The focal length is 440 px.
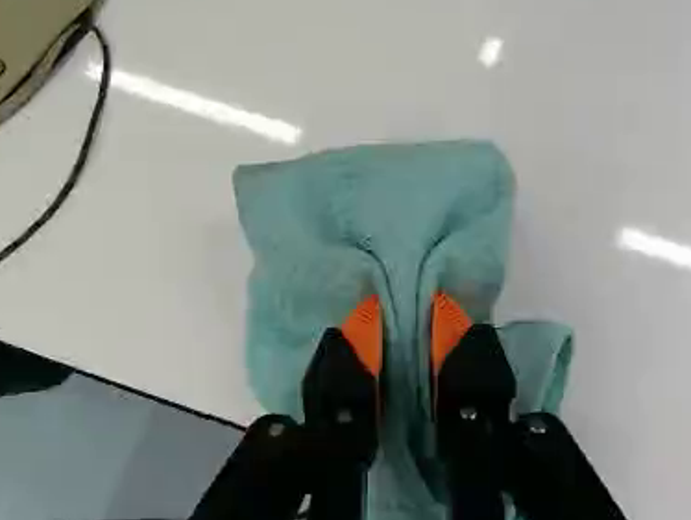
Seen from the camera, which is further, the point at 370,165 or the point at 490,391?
the point at 370,165

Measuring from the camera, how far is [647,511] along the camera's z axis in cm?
21.8

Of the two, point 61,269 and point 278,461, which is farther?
point 61,269

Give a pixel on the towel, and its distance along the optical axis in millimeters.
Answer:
(377, 198), 154 millimeters

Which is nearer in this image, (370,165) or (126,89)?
(370,165)

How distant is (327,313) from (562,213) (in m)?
0.184

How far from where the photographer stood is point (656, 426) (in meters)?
0.227

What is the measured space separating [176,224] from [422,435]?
0.735ft

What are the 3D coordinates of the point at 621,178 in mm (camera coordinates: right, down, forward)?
(180, -53, 265)

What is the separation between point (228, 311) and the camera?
27.8 cm

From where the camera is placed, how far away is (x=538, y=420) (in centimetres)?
12.1

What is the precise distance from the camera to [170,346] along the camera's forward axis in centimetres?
27.8

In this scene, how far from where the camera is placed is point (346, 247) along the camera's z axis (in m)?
0.155

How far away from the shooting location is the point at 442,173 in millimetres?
154

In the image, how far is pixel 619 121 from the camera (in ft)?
0.902

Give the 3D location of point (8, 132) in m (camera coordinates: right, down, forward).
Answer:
(-0.234, -0.090, 0.333)

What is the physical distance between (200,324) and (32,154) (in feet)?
0.575

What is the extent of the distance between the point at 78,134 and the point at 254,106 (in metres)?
0.122
